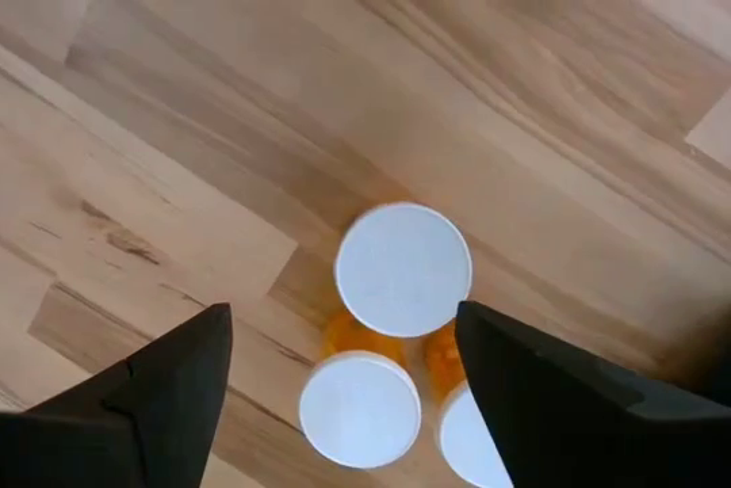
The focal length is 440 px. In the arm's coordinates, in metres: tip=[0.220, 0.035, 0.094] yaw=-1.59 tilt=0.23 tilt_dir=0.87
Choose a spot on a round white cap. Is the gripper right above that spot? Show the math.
Round white cap: at (467, 446)
Where the gripper would land: (363, 273)
Offset right in the picture ≈ 0.039 m
Offset up in the picture ≈ -0.063 m
Picture right, in the arm's axes = (cos(yaw), sin(yaw)) = (cos(-1.59), sin(-1.59)) = (-0.019, -1.000)
Picture up, in the arm's axes = (-sin(yaw), cos(yaw)) = (1.000, -0.019)
Move = offset right · picture right + offset up · picture up = 0.039 · (-0.019, -1.000) + (-0.063) · (1.000, -0.019) = (-0.064, -0.038) m
Target = tip + move = (0.220, 0.035) + (-0.064, -0.038) = (0.156, -0.003) m
Length of the move = √((-0.064)² + (-0.038)²) = 0.074 m
Lined up (within 0.02 m)? 0.074 ≥ 0.02, so no
